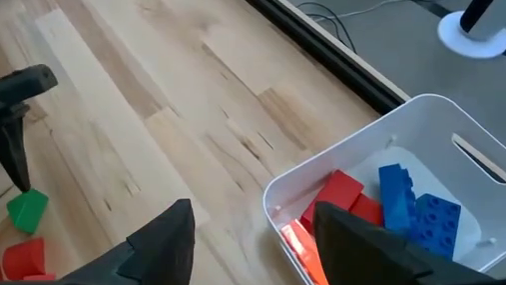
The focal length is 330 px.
To grasp the white tray at [461, 159], the jaws have to slide right.
The approach depth from the fingertips to the white tray at [461, 159] is about 18.1 centimetres.
